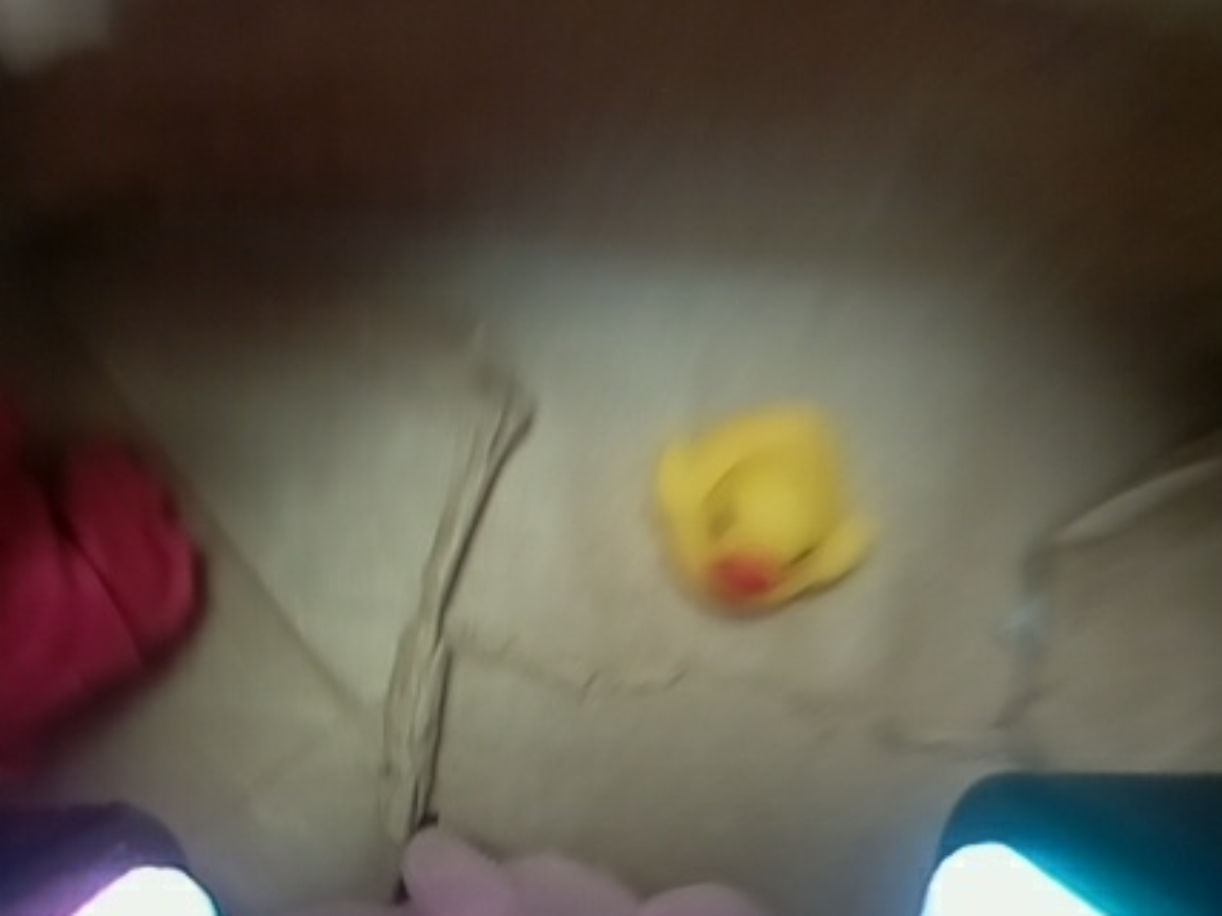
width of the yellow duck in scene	3.2 cm
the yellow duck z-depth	14.6 cm
